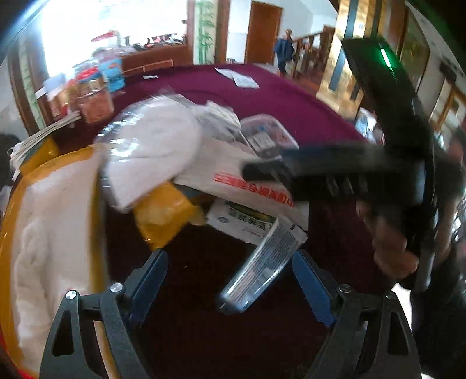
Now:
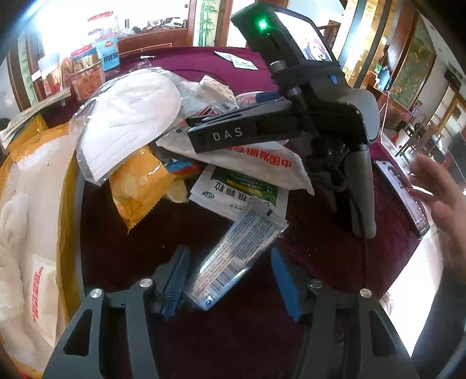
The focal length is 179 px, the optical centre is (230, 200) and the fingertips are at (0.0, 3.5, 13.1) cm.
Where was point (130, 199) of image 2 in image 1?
[156, 226]
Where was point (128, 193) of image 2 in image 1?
[155, 221]
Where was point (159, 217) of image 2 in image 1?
[181, 240]
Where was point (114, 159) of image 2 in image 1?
[142, 189]
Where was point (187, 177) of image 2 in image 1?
[203, 201]
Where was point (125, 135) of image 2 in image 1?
[151, 166]
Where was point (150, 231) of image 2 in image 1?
[174, 252]
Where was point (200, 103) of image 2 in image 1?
[207, 129]
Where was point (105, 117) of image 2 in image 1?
[129, 147]
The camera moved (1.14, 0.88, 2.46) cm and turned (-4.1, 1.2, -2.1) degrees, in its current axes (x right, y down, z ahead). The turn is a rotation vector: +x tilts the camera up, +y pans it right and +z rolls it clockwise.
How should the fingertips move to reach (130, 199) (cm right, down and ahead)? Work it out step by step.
Same point in image 1: (156, 226)
Lens distortion: too large to triangulate
Depth ≈ 11.8 cm
Right of the camera ≈ -7.4 cm
Down from the camera ≈ -0.1 cm
Offset = (right, down, depth) - fingertips = (-7.4, -0.1, 11.8) - (0.0, 3.5, 13.1) = (-7.4, -3.6, -1.3) cm
Is that point where the fingertips would close? no
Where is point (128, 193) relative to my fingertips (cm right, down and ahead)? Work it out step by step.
Same point in image 1: (155, 221)
Lens distortion: too large to triangulate
Depth ≈ 11.8 cm
Right of the camera ≈ -7.6 cm
Down from the camera ≈ -0.6 cm
Offset = (right, down, depth) - fingertips = (-7.6, -0.6, 11.8) - (0.0, 3.5, 13.1) = (-7.6, -4.1, -1.3) cm
Is that point where the fingertips would close? no
